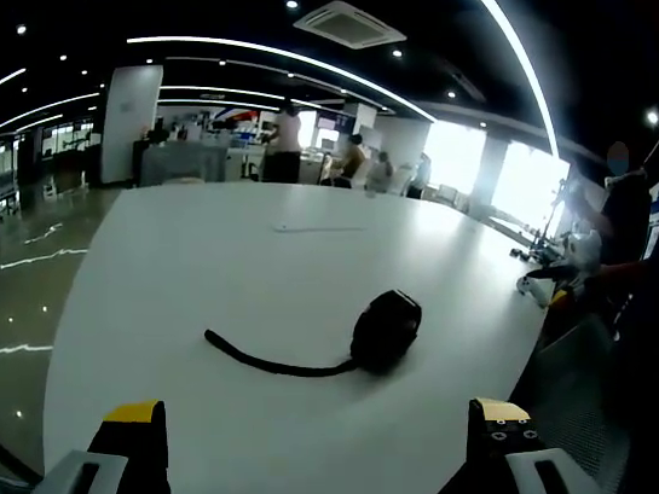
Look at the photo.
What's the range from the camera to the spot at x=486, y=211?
465.4 centimetres
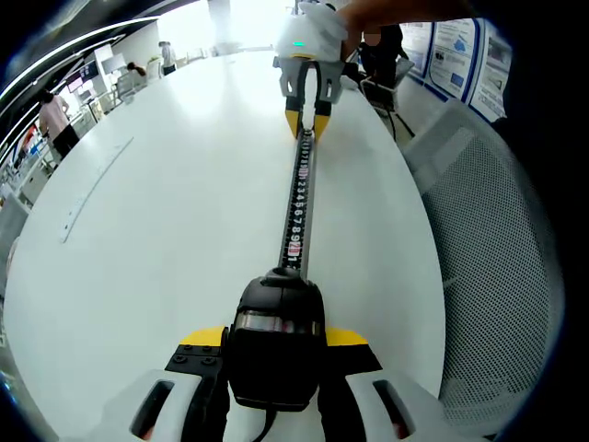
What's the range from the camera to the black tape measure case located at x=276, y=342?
7.3 centimetres
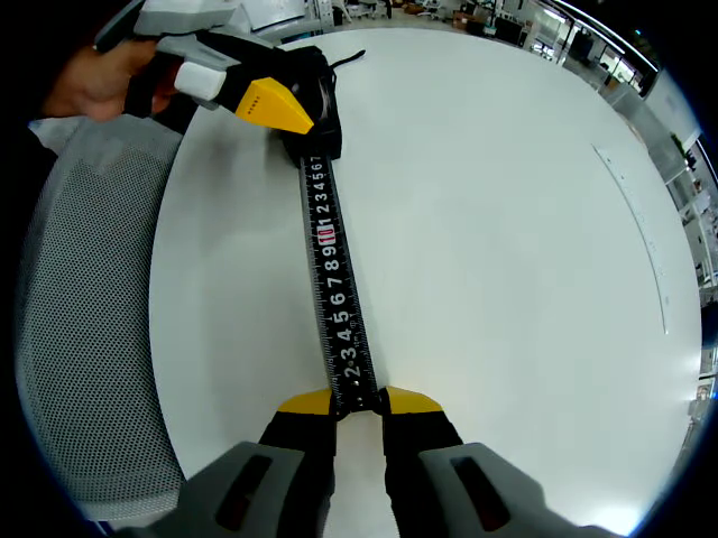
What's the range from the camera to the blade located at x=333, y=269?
12.9 centimetres
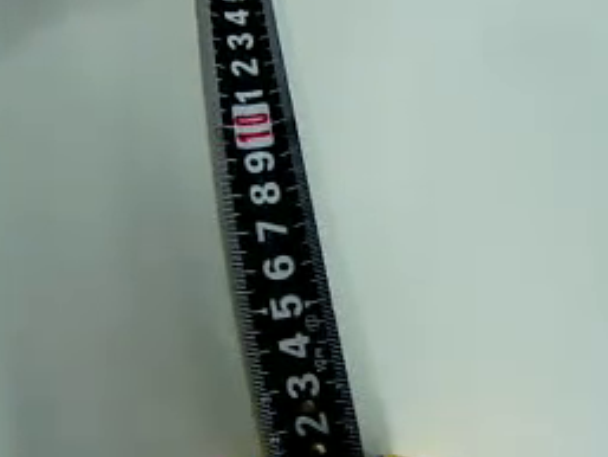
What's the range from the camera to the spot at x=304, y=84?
15.2 centimetres
